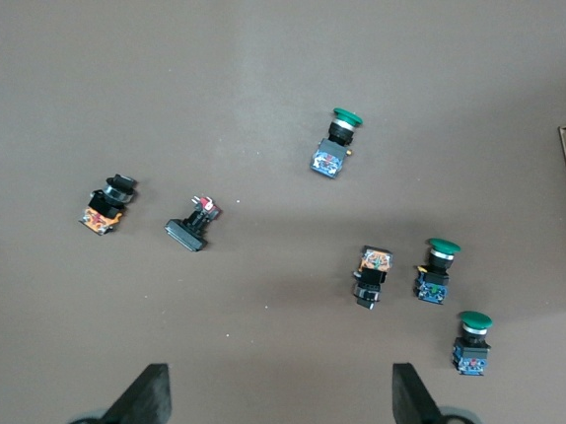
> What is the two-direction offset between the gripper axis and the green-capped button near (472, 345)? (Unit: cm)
23.1 right / 11.7 down
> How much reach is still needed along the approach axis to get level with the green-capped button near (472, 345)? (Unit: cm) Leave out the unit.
31.4
